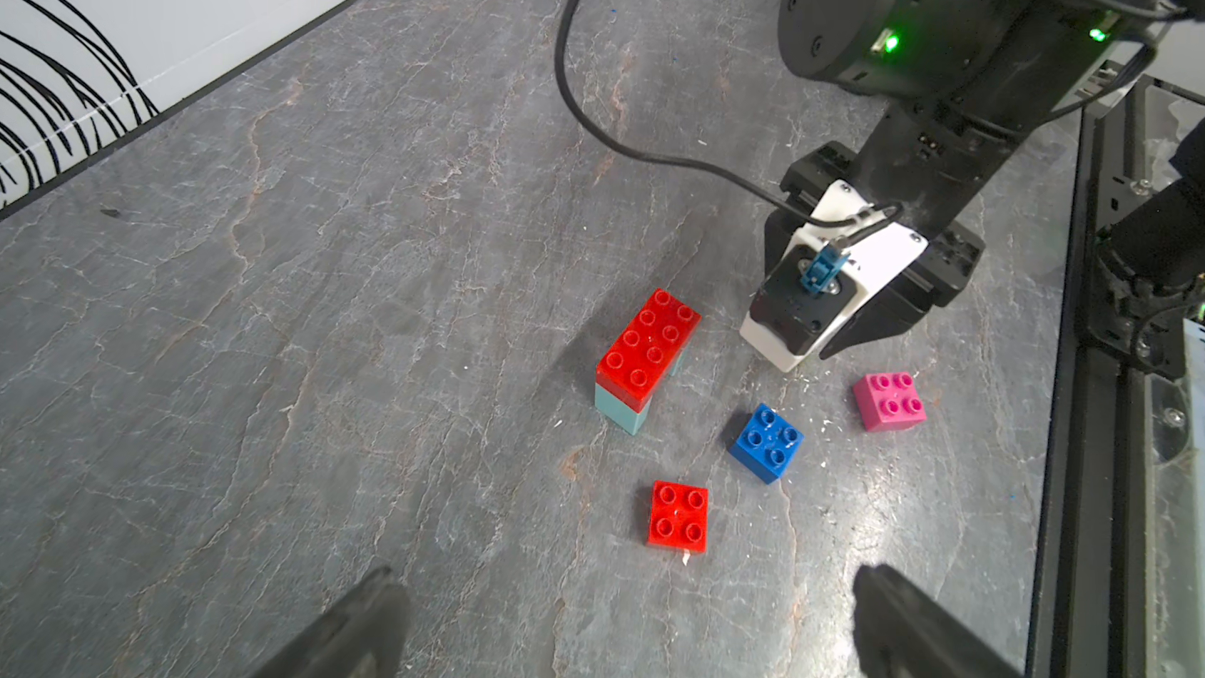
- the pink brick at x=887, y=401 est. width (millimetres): 37
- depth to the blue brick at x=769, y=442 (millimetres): 293
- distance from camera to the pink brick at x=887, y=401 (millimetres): 307
